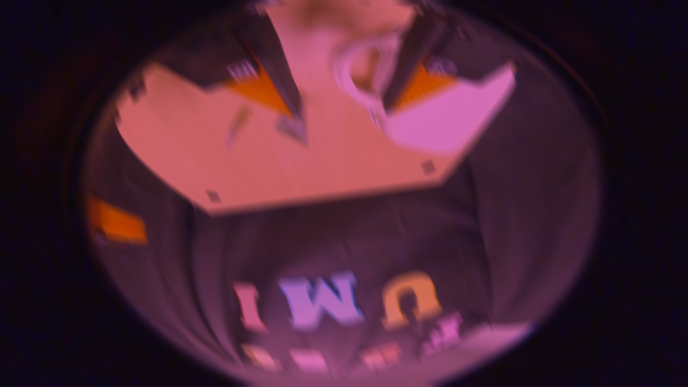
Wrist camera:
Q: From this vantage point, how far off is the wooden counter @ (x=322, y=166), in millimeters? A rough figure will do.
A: 591
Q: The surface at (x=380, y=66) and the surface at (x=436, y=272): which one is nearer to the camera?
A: surface at (x=380, y=66)
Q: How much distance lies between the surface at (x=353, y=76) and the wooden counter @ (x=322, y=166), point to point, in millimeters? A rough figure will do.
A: 368
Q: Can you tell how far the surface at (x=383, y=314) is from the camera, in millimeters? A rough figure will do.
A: 740
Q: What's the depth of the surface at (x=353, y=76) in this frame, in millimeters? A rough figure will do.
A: 279
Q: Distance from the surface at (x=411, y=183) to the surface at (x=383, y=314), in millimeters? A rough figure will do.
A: 882
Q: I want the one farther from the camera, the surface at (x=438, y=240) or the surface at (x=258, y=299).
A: surface at (x=438, y=240)
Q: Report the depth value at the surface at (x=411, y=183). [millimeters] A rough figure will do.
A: 795
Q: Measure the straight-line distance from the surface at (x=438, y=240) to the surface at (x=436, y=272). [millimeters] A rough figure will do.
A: 247
